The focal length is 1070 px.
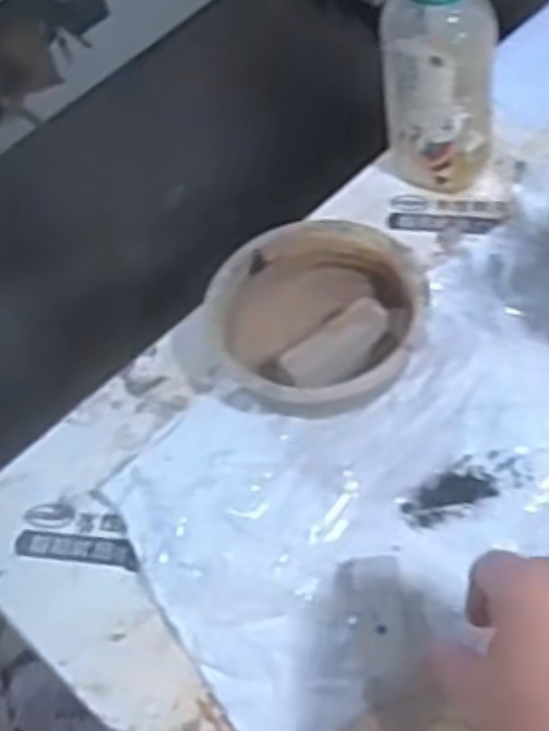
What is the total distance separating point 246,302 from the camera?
0.659 metres

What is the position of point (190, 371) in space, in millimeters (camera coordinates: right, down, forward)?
(-50, 3, 661)

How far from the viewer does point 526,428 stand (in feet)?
1.953

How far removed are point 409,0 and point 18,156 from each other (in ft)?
4.155

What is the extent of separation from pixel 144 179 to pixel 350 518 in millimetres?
1504

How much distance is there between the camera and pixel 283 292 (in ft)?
2.196

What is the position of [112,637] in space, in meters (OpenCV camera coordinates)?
(-0.082, 0.139, 0.571)

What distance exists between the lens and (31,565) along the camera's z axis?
1.974ft

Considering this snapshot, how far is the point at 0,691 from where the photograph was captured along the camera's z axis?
1123 mm

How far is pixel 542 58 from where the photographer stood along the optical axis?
0.778 m

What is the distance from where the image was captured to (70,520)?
0.614 meters

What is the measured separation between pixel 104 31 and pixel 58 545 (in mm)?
1130

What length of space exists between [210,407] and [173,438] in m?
0.028

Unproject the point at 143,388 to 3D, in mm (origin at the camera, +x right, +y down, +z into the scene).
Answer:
(-78, 13, 655)

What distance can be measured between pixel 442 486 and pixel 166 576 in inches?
6.05

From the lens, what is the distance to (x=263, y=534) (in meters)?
0.583

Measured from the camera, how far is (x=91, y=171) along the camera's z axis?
6.139ft

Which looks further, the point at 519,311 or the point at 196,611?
the point at 519,311

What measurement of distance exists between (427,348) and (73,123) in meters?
1.335

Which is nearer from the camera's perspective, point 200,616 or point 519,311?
point 200,616
